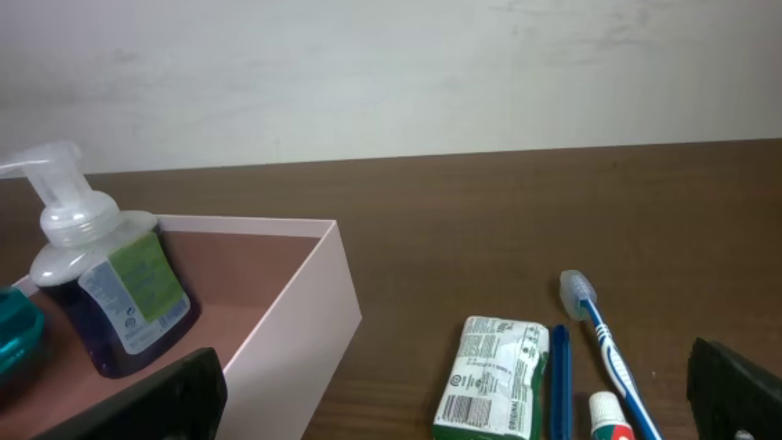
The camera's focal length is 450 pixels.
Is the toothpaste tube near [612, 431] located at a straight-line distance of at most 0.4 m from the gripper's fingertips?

Yes.

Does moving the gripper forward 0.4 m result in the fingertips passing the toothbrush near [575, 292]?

Yes.

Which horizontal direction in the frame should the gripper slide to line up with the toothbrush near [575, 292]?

Right.

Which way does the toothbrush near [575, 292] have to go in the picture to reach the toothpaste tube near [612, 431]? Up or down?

Down.

